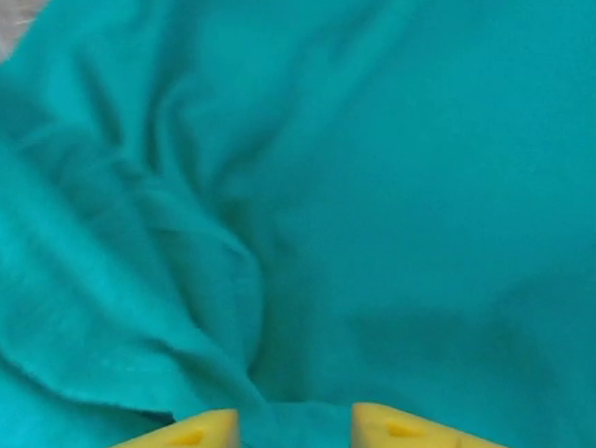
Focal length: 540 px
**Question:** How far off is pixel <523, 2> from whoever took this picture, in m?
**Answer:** 0.217

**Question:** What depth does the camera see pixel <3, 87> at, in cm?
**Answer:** 26.4

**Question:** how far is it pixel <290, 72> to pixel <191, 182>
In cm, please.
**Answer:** 6.1

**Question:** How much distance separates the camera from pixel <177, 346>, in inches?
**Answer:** 7.1

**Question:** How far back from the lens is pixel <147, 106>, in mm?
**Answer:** 231

